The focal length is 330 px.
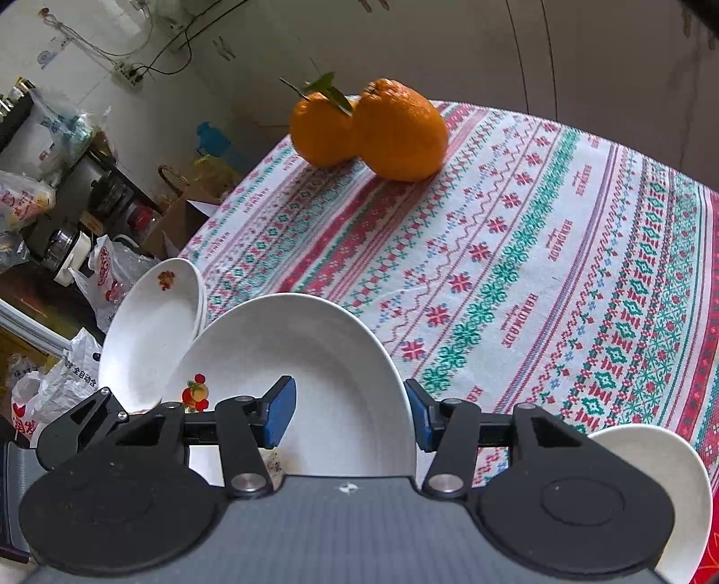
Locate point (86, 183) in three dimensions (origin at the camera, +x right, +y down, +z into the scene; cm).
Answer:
(-130.1, -62.0, 118.7)

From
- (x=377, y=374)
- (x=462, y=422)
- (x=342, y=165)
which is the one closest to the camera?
(x=462, y=422)

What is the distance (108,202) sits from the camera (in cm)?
118.4

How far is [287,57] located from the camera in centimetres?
99.7

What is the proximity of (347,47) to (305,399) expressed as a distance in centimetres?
111.9

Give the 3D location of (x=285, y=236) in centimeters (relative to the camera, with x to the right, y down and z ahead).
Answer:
(-6.2, -7.1, 31.7)

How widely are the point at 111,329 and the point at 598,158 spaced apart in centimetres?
53.6

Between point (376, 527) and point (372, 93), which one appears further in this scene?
point (372, 93)

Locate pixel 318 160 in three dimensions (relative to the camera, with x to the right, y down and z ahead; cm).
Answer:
(-3.1, -15.4, 32.4)

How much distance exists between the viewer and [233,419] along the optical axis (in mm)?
83

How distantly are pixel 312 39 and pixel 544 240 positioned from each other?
1126 millimetres

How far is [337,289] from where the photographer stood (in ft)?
0.850

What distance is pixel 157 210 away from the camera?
128.4cm

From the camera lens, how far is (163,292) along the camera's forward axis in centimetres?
33.9

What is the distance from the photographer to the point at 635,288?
16.0 cm

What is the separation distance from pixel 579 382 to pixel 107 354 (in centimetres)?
44.3

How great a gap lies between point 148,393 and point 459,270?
0.315 meters

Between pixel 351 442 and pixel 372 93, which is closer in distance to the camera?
pixel 351 442

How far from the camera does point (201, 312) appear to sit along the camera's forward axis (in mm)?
265

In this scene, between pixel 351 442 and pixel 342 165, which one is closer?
pixel 351 442

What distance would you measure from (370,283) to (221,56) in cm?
156.8

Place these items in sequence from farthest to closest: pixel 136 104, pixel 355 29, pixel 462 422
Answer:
pixel 136 104, pixel 355 29, pixel 462 422

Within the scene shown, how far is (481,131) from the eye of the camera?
0.900ft
